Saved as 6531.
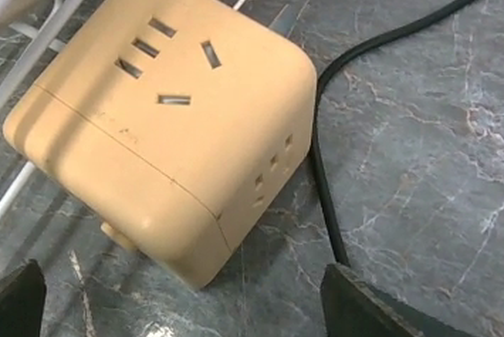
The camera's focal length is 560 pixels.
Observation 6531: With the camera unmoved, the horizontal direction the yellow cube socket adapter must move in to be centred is right.
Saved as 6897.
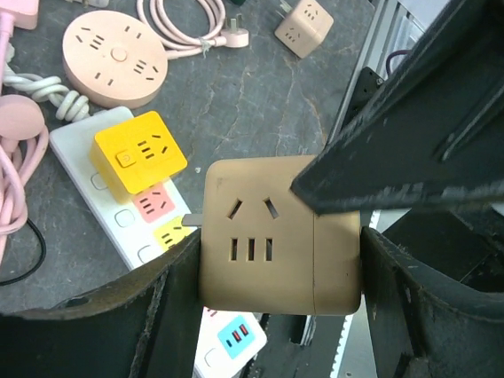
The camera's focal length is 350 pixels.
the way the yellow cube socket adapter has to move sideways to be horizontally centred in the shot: right.
